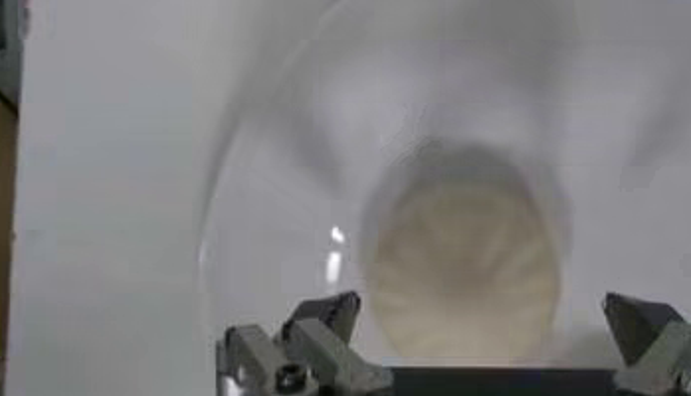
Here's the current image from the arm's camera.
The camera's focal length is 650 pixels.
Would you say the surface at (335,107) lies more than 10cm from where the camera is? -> yes
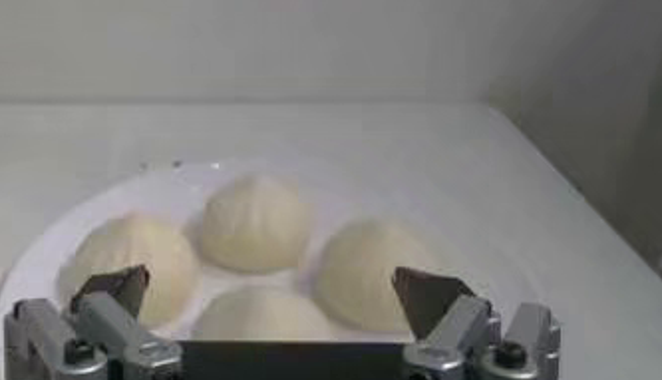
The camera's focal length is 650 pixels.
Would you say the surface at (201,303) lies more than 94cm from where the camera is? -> no
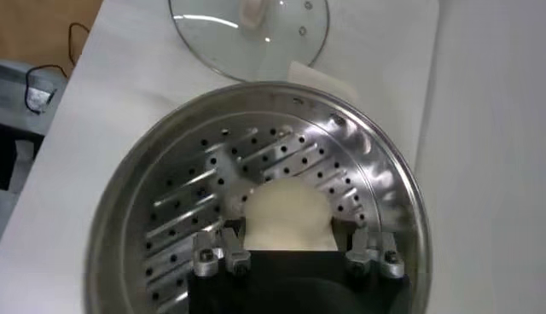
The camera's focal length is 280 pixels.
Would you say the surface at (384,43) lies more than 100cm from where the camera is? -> no
